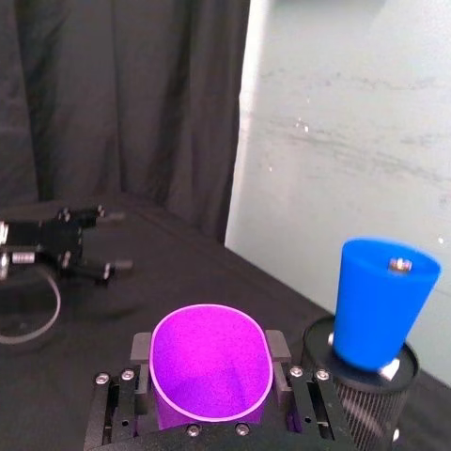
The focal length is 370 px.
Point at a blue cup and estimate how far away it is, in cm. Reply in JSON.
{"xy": [389, 277], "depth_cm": 22.4}
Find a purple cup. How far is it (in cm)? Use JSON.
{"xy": [211, 366], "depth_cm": 17.2}
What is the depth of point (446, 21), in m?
0.572
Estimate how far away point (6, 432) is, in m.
0.315
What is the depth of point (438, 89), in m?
0.598
